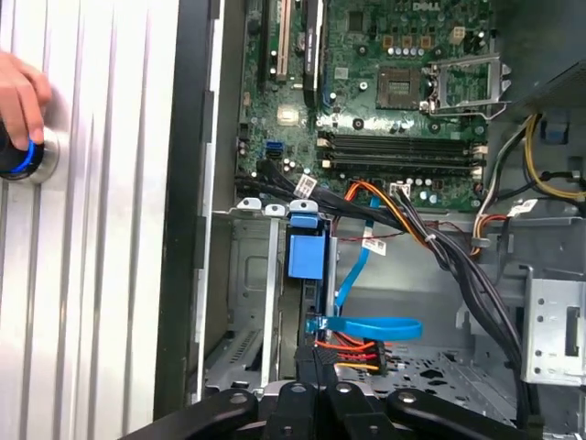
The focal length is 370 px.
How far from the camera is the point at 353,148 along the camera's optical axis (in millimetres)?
354

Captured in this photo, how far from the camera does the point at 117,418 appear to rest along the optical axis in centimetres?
39.9

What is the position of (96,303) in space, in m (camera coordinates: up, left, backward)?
(-0.089, 0.217, -0.403)

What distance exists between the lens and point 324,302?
0.232 m

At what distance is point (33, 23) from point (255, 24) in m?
0.264

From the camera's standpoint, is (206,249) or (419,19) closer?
(206,249)

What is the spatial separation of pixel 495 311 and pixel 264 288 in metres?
0.215

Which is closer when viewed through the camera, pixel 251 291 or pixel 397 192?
pixel 397 192

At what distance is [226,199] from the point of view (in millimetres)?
333

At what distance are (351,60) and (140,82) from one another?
0.232m

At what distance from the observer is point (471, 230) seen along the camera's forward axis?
0.357m

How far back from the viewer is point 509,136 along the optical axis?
0.359m

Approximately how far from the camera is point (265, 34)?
36.8 cm

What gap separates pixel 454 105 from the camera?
1.129 ft

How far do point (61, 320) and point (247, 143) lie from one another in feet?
0.945

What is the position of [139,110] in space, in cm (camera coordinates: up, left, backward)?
(12.6, 16.8, -40.2)

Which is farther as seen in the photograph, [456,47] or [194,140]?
[456,47]

